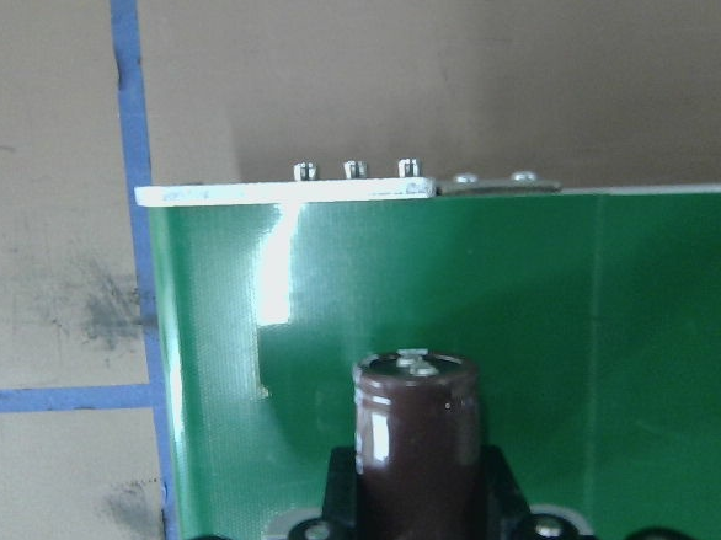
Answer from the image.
1. Point to the capacitor, then give the depth in m. If something is missing from the image, reply "not visible".
(415,453), 0.130 meters
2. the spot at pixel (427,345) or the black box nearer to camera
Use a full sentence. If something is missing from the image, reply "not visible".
not visible
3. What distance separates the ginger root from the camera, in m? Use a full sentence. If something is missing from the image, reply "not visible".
not visible
4. What's the depth to the spot at pixel (682,258), in m? Use a full sentence.
The camera depth at the spot at pixel (682,258) is 0.150 meters.
5. Pick the farther one: the spot at pixel (53,87) or the spot at pixel (294,288). Use a full sentence.
Between the spot at pixel (53,87) and the spot at pixel (294,288), the object deeper in the scene is the spot at pixel (53,87).
